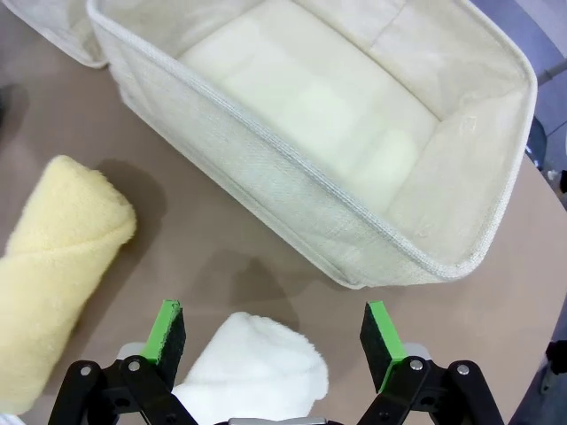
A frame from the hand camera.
Could you estimate how far the point at x=133, y=135 is from the camera, in cm? Number only.
Answer:
24.4
Give me the range from the camera to the point at x=194, y=127. [cm] Number only.
Answer:
18.0
Let me know the depth of the point at x=236, y=235. [cm] Number only.
Answer:
25.0
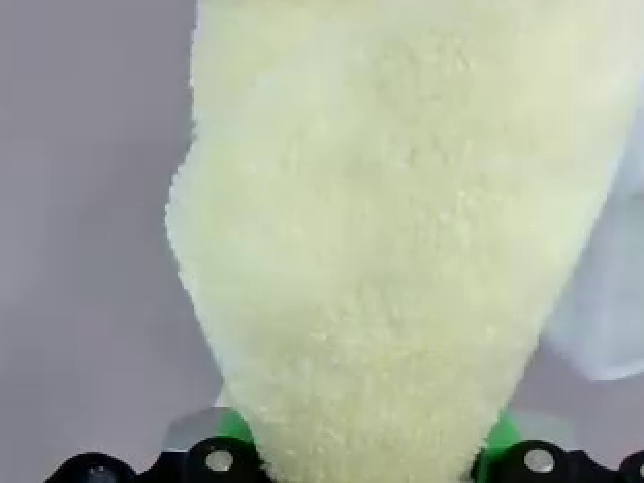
Could you estimate how far the point at x=275, y=209 is from the camera, in cm? Number only.
Answer:
10.1
Give me the range from the camera to the point at x=147, y=17. [cm] Number only.
Answer:
31.3
Let me know the depth of the point at x=467, y=65. [cm] Number only.
Answer:
8.7
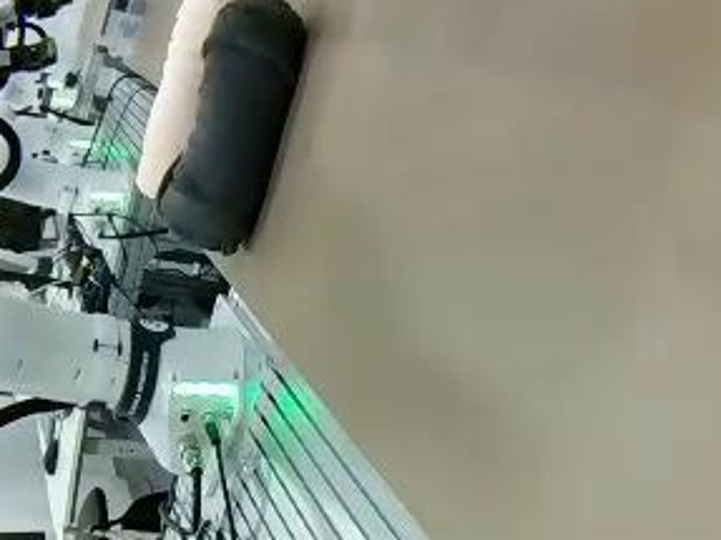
Could you estimate how far the point at x=86, y=91 is from the camera, in cm? Number only.
Answer:
375.6
Give me the range from the camera to the point at x=111, y=162. [cm] Number only.
Answer:
257.3
Let me know the depth of the point at x=357, y=76. [cm] Number only.
Answer:
62.4
